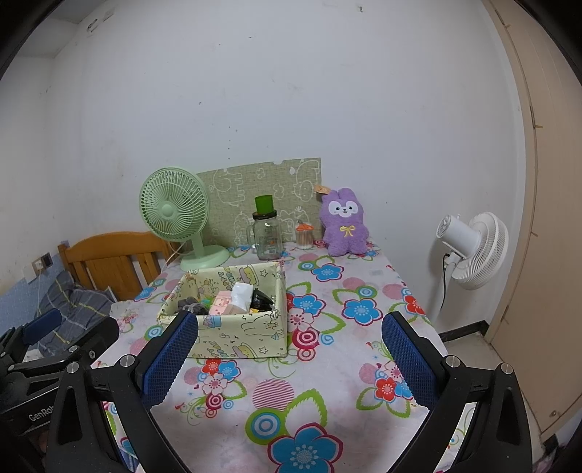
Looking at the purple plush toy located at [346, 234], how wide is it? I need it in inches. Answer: 4.7 inches
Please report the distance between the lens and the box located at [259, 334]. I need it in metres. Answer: 0.299 metres
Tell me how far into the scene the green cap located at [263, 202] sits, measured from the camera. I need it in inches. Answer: 24.0 inches
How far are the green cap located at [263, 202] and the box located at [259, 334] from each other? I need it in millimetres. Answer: 398 millimetres
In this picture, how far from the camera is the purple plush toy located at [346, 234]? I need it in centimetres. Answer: 61.9 centimetres
